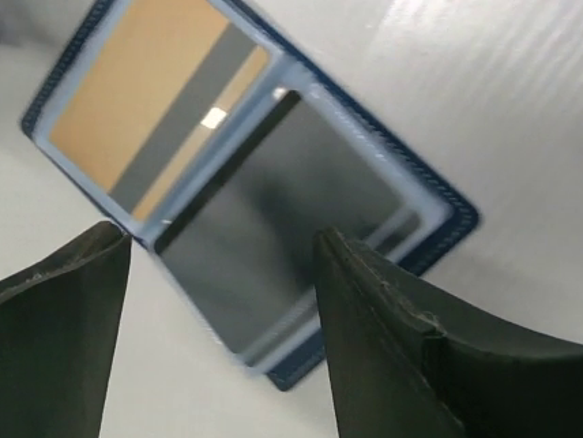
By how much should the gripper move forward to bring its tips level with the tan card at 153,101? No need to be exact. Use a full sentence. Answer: Ignoring sideways offset, the tan card at 153,101 is ahead of the fingertips along the tool axis by 8 centimeters.
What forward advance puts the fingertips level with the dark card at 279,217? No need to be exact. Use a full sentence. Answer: Along the tool axis, the dark card at 279,217 sits beyond the tool tip by 4 centimeters.
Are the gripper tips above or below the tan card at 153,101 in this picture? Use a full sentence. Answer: The gripper tips appear below the tan card at 153,101 in the picture.
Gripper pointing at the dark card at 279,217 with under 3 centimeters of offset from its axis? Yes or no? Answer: no
